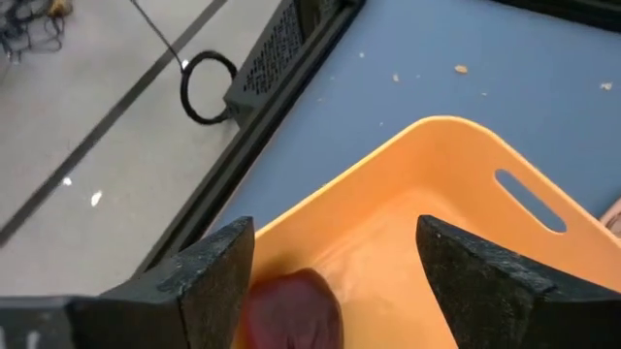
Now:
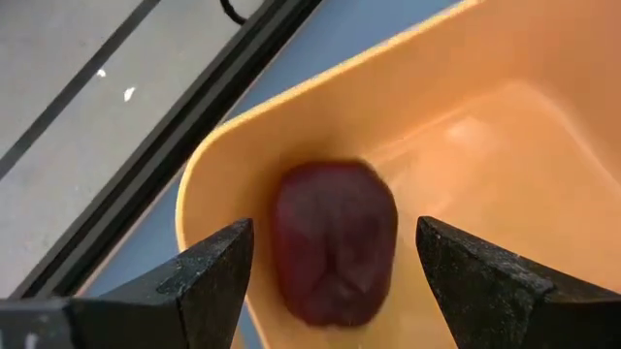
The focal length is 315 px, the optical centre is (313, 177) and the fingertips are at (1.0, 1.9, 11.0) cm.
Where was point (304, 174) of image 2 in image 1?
[266, 291]
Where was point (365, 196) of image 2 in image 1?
[314, 298]
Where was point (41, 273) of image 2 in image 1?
out of view
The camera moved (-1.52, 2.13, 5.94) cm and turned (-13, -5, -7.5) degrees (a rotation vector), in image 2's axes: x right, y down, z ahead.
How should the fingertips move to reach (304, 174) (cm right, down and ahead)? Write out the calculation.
Same point in image 1: (266, 291)
Lens distortion: small
Without the rotation = (266, 291) rotated by (13, 5, 7.5) degrees = (286, 210)
Shift in y = 210 − 174 = 36 px
Pixels from centre = 210 − 177 = 33 px
Depth = (focal length × move down − pixels from centre × move ahead) / shift = (315 × 2.13 − 33 × 5.94) / 36 = (670.95 − 196.02) / 36 = 474.93 / 36 = 13.2 cm
Right of the camera = (x − centre x) × depth / focal length = (304 − 313) × 13.2 / 315 = -0.4 cm
Down from the camera = (y − centre y) × depth / focal length = (174 − 177) × 13.2 / 315 = -0.1 cm
Offset = (right, down, depth) − fingertips = (-0.4, -0.1, 13.2) − (1.0, 1.9, 11.0) = (-1.4, -2.0, 2.2) cm
Between the fingers? no
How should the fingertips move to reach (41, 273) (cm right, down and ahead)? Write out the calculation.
Same point in image 1: out of view, so can't triangulate
Depth by eye ≈ 17.8 cm
Right of the camera ≈ -15.6 cm
Down from the camera ≈ 5.5 cm
Offset = (right, down, depth) − fingertips = (-15.6, 5.5, 17.8) − (1.0, 1.9, 11.0) = (-16.6, 3.6, 6.8) cm
Between the fingers? no
